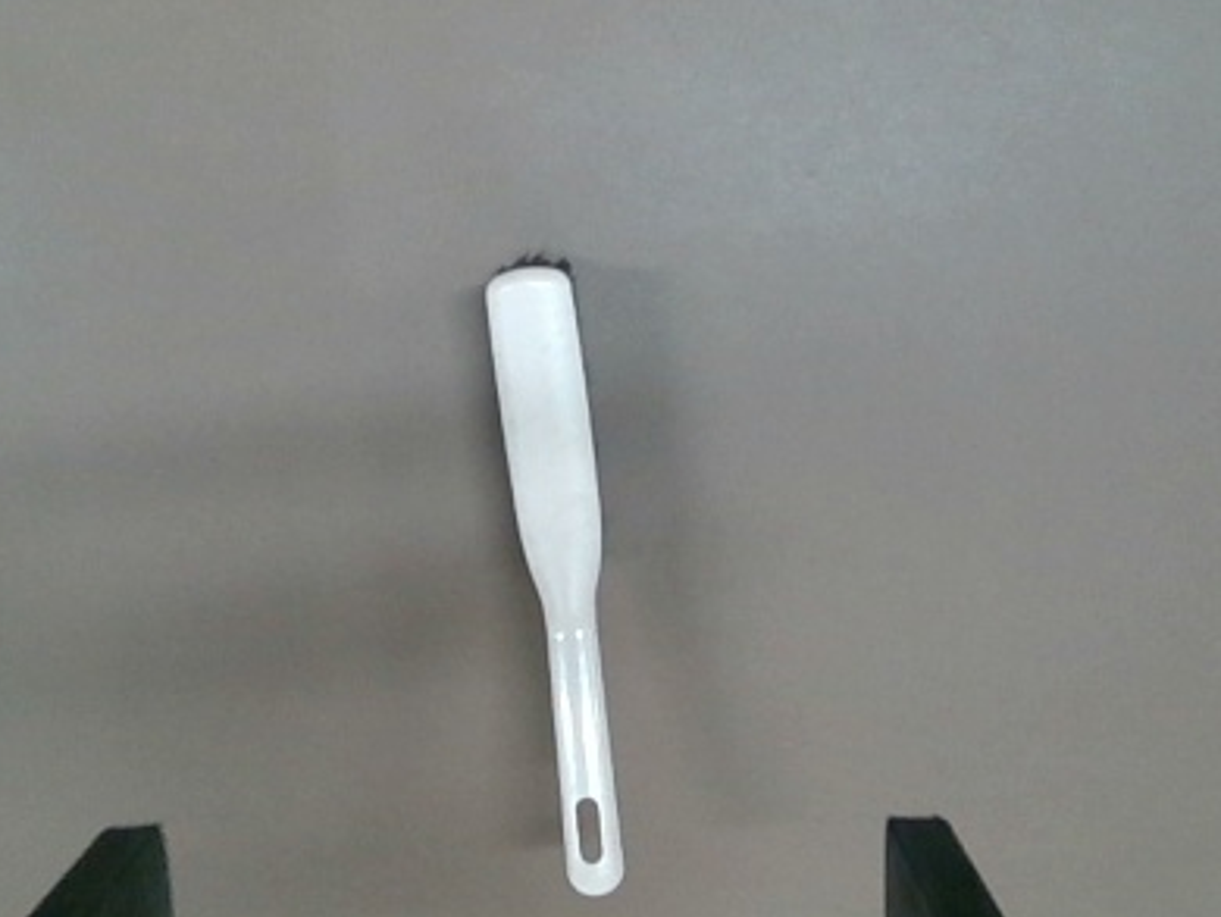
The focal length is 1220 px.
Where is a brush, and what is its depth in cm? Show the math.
Location: (533, 323)
Edge pixels: (525, 261), (604, 892)
Apparent span = sqrt((604 - 525)**2 + (892 - 261)**2) = 636 px
Actual span ~ 27.7 cm
Depth = focal length * actual span / apparent span = 1220 * 27.7 / 636 = 53.1 cm
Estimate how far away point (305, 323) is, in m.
0.582
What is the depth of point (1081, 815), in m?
0.604
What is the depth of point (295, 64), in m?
0.567
